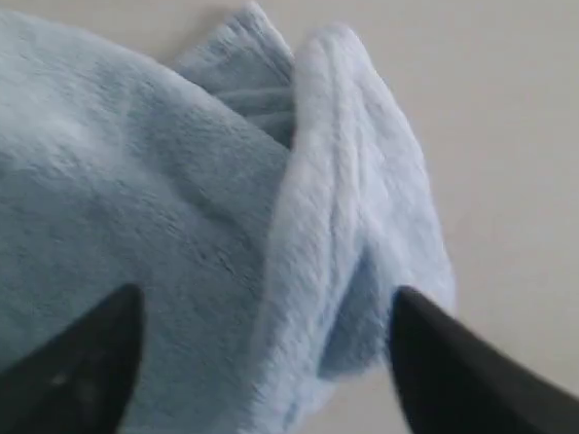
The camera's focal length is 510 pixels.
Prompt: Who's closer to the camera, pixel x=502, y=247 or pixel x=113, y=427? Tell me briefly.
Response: Pixel x=113, y=427 sits closer.

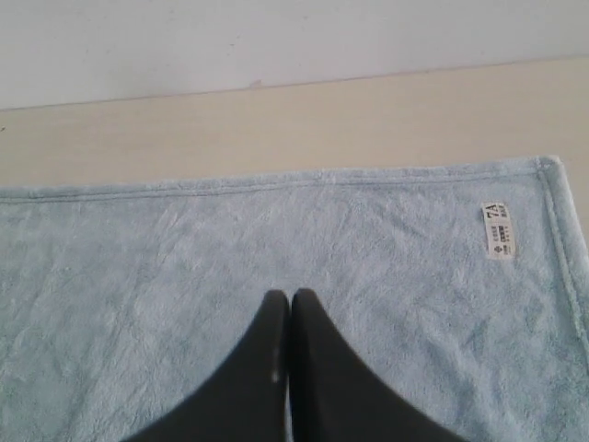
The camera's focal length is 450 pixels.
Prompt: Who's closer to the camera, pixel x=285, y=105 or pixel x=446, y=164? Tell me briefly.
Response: Pixel x=446, y=164 sits closer.

